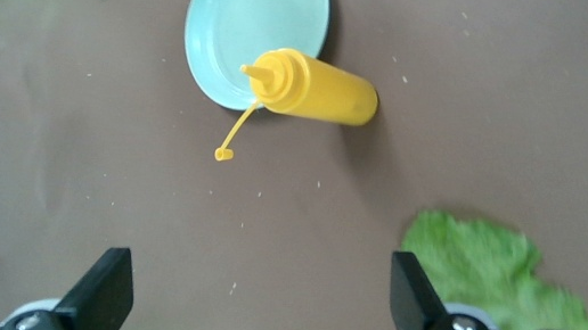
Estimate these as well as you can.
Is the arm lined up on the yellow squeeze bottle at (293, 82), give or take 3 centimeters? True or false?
False
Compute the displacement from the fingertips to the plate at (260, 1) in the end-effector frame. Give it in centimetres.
left by 2.6, up by 13.4 and forward by 36.5
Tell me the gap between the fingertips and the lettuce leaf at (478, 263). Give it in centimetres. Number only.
25.4
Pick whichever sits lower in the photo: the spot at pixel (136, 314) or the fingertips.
The spot at pixel (136, 314)
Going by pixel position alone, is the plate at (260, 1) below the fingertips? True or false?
False
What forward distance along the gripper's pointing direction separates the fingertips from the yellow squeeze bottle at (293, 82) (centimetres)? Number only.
14.6
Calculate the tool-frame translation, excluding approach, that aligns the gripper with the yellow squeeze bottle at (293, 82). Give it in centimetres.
right by 1.1 and up by 5.6
